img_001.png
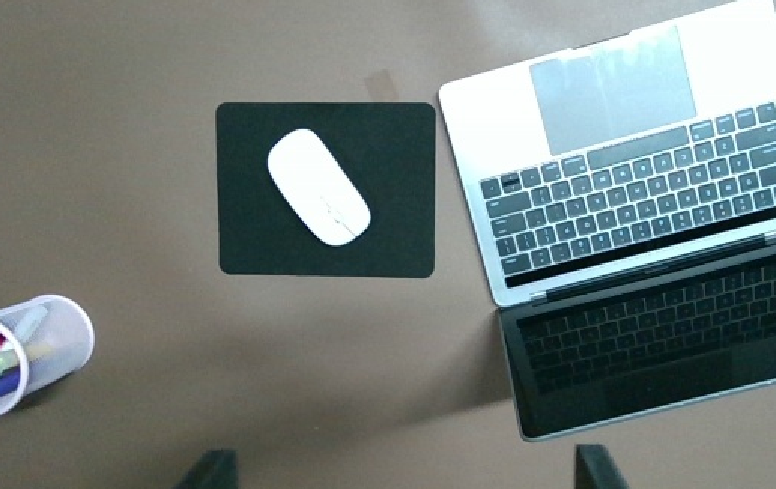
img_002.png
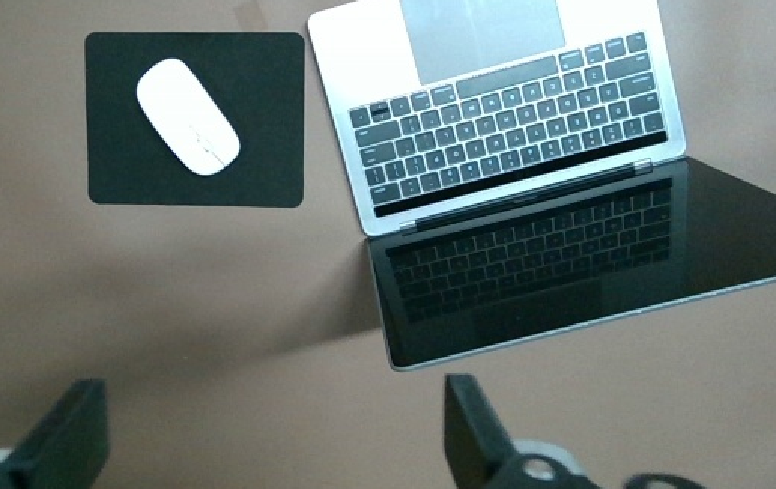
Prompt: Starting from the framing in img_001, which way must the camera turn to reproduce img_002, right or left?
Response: Right.

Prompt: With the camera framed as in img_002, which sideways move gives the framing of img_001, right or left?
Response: Left.

